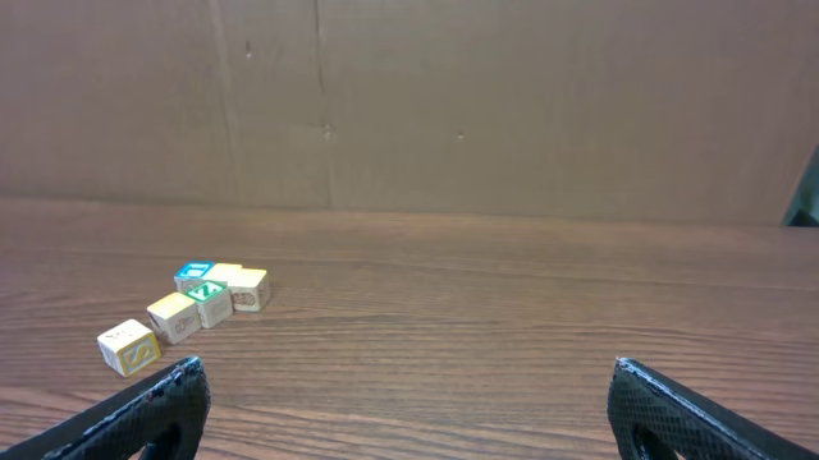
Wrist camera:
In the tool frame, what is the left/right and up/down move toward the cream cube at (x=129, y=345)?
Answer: Left by 8.7 inches, then down by 6.0 inches.
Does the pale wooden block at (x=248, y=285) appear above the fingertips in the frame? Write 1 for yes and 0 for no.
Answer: 1.
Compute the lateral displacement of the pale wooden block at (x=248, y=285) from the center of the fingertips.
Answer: Left by 6.1 inches.
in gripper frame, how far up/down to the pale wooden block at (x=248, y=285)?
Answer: Down by 5.8 inches.
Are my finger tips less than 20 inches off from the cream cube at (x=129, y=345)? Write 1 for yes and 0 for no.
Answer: 1
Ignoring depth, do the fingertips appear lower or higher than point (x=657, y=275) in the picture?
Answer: Lower.
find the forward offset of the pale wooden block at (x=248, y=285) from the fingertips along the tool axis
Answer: 10.7 inches.
